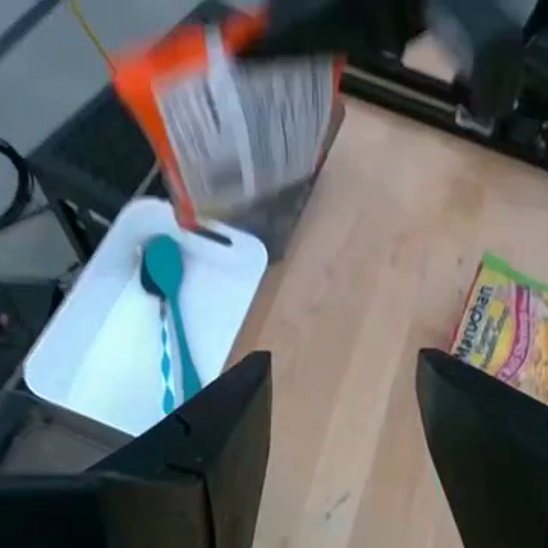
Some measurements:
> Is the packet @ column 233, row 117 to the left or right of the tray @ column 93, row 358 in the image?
Right.
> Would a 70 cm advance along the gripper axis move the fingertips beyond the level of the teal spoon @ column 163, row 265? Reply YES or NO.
YES.
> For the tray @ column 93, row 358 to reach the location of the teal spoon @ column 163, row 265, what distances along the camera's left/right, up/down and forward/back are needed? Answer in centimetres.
Right: 5.7 cm, then up: 8.6 cm, then forward: 3.0 cm.
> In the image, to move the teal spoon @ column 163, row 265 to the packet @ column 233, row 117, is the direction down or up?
Up.
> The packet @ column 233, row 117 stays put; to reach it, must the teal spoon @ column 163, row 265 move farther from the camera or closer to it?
Closer.
